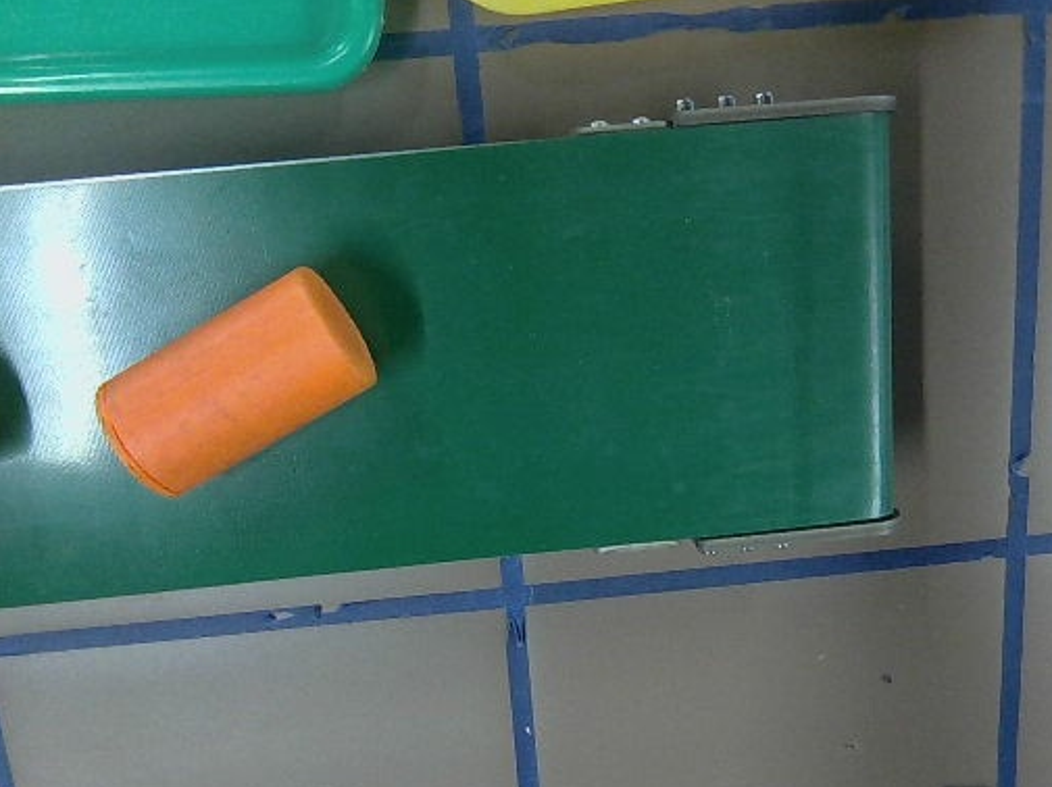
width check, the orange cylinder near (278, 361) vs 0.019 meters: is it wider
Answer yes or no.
yes
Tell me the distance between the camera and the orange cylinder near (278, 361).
0.32 meters
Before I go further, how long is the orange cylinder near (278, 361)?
0.09 meters
